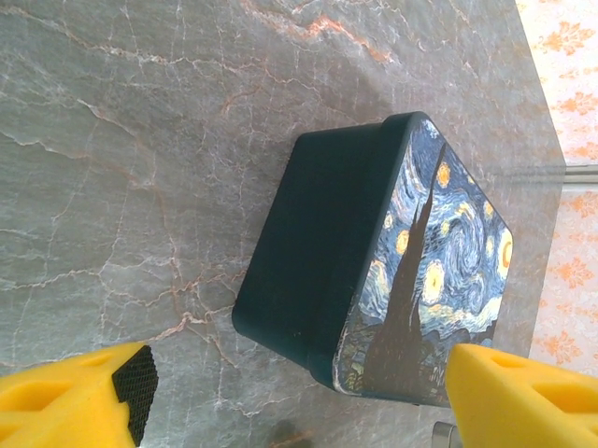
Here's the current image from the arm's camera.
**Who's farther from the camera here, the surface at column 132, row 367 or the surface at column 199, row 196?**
the surface at column 199, row 196

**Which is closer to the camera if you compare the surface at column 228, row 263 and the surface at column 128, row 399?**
the surface at column 128, row 399

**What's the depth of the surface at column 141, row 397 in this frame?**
about 0.088 metres

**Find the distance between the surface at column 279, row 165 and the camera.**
about 0.209 metres

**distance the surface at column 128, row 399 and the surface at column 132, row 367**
about 0.007 metres

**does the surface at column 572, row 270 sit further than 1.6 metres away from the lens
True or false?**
false

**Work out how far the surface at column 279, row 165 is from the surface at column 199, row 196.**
about 0.053 metres

